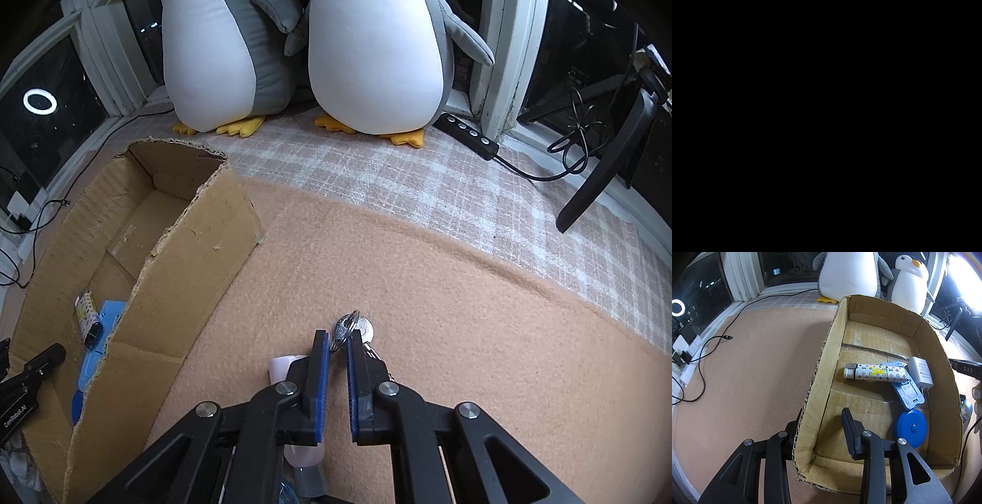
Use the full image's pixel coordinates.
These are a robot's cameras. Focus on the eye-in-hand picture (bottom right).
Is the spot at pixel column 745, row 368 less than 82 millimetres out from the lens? no
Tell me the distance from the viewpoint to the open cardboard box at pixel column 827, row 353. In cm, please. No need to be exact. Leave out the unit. 11
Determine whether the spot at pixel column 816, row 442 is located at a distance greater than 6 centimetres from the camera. yes
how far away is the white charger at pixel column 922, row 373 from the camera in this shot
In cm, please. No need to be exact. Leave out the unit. 13
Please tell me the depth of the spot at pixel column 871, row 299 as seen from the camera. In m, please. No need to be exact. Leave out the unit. 0.17
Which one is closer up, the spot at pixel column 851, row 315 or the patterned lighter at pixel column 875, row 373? patterned lighter at pixel column 875, row 373
